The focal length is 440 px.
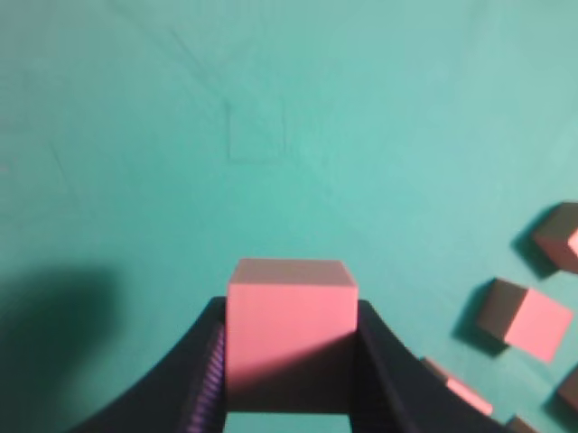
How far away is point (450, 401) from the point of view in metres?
0.07

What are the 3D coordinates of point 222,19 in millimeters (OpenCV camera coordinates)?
(-35, -94, 231)

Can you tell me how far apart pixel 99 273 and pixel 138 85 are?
0.321 ft

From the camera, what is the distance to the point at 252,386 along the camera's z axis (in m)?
0.10

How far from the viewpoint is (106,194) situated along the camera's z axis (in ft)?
0.74

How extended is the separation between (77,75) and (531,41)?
25.2 cm

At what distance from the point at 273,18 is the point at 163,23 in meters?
0.06

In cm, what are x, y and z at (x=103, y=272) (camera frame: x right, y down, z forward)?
(-9.6, 3.7, 22.8)

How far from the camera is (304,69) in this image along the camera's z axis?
0.794 feet

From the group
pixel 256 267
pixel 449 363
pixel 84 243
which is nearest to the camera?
pixel 256 267

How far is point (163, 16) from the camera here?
22.6cm

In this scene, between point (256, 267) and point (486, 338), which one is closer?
point (256, 267)

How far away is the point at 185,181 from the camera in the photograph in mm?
231

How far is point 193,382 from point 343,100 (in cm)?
19.5

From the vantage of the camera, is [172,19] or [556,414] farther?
[556,414]

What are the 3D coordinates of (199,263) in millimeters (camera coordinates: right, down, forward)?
(-49, 34, 235)

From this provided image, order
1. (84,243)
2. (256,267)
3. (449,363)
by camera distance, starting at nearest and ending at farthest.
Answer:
(256,267) → (84,243) → (449,363)

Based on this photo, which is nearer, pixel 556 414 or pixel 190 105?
pixel 190 105

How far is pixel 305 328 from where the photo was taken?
101mm

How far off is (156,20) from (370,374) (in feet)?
0.68

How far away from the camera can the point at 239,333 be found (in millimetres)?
100

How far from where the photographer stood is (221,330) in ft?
0.32

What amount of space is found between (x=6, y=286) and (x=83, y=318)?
4.0 cm
